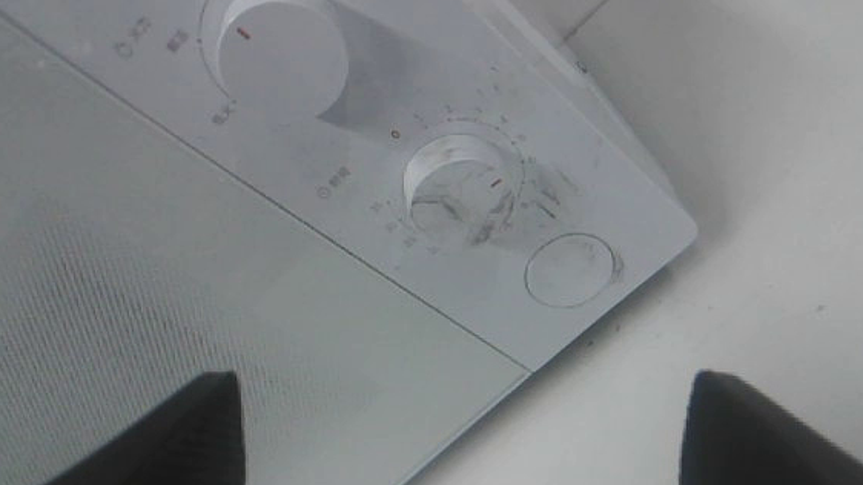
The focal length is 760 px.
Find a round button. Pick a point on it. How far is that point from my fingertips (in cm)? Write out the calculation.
Where the fingertips would meet: pixel (463, 426), depth ≈ 12.0 cm
Round button: pixel (573, 269), depth ≈ 29.7 cm
Ahead = object depth - fingertip depth = 29.7 - 12.0 = 17.7 cm
Right of the fingertips ≈ 4.3 cm
Down from the fingertips ≈ -1.5 cm
Total distance = √(ahead² + right² + down²) = √(17.7² + 4.3² + (-1.5)²) = 18.3 cm
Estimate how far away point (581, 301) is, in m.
0.306
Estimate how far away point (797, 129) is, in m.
0.318
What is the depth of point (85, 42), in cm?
22.4
